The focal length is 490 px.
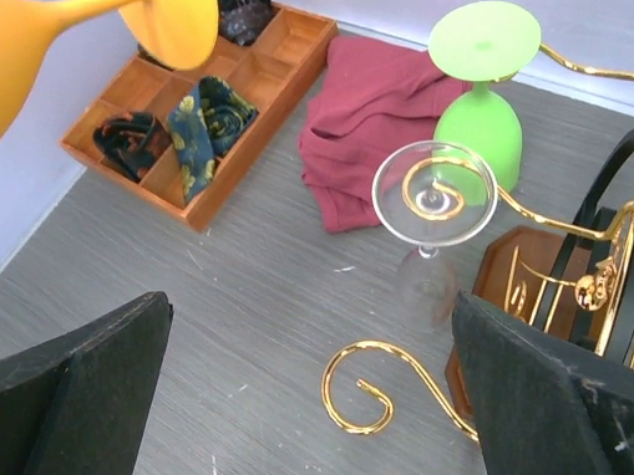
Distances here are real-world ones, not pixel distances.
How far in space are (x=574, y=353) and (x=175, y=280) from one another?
56.2cm

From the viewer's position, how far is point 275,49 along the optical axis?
721mm

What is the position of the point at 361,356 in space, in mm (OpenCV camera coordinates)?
(48, 127, 520)

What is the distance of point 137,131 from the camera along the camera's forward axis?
2.064 ft

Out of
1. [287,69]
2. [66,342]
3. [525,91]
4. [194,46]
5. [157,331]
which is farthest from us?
[287,69]

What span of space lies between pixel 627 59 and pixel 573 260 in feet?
0.806

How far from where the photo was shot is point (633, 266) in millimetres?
225

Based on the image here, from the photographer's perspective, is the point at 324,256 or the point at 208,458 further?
the point at 324,256

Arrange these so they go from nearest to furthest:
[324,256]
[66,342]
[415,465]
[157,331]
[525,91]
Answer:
[66,342], [157,331], [415,465], [324,256], [525,91]

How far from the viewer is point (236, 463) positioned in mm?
500

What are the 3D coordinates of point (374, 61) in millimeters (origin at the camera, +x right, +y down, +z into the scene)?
(76, -233, 651)

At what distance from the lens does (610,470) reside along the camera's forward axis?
0.069 meters

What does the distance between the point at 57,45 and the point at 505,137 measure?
0.599 meters

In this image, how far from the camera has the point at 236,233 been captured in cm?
61.8

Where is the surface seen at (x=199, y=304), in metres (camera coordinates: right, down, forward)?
(-0.141, 0.080, 0.587)

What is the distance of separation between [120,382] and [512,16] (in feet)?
1.155

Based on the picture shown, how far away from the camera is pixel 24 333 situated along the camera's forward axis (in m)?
0.622

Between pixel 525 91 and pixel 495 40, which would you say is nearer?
pixel 495 40

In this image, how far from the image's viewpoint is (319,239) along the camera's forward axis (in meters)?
0.590

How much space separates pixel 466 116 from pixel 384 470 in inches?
13.29

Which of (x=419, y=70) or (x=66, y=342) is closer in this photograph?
(x=66, y=342)

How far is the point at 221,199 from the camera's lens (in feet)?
2.076

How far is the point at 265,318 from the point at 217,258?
106mm
